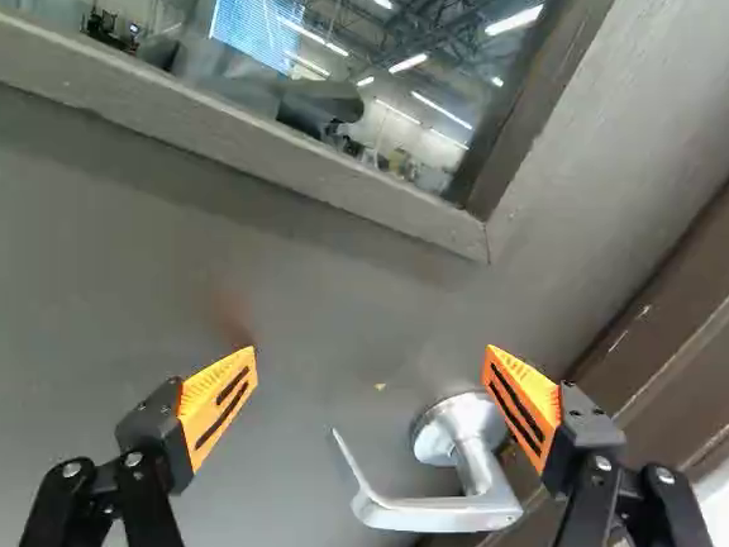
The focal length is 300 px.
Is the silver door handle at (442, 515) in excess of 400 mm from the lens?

No

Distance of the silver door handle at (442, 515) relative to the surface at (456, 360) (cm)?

Roughly 9.5 cm.

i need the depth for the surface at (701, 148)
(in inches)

I'd estimate 7.2 in.

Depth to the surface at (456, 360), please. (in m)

Somewhere near 0.212 m.

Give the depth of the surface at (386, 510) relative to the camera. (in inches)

The surface at (386, 510) sits about 6.5 in away.

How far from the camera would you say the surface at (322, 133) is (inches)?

That's 5.7 in.

